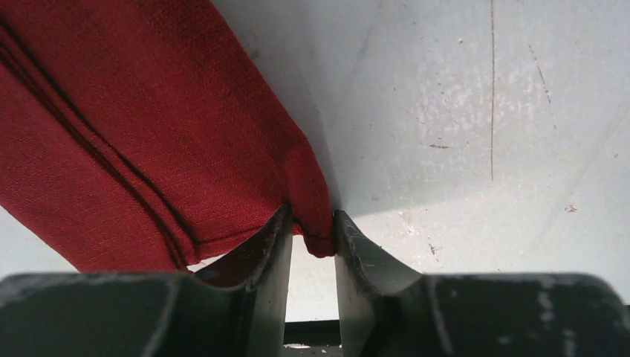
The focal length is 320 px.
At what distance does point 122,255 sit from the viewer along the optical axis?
0.566ft

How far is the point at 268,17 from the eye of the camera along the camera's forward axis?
105 mm

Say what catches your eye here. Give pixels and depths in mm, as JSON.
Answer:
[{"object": "scuffed tabletop", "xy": [483, 149], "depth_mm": 121}, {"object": "napkin", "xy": [148, 126], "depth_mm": 129}]

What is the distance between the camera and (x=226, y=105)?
4.53 inches

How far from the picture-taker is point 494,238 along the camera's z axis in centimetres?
14.6

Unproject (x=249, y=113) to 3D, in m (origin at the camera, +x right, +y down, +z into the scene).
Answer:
(-0.024, -0.024, 0.116)

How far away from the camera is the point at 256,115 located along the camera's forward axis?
0.12m

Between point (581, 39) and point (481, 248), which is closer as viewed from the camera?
point (581, 39)

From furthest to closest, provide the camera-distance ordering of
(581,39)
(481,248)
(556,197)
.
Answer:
(481,248)
(556,197)
(581,39)

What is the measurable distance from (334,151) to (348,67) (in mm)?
35

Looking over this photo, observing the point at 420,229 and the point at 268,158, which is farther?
the point at 420,229

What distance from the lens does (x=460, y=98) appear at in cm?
11.1

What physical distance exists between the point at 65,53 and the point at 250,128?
0.07 m

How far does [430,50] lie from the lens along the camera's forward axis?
0.10 metres

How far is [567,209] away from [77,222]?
0.23m

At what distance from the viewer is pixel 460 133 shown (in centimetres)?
11.9

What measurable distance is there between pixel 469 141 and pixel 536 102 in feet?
0.08

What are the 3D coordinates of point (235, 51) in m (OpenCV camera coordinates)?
(-0.027, -0.043, 0.106)
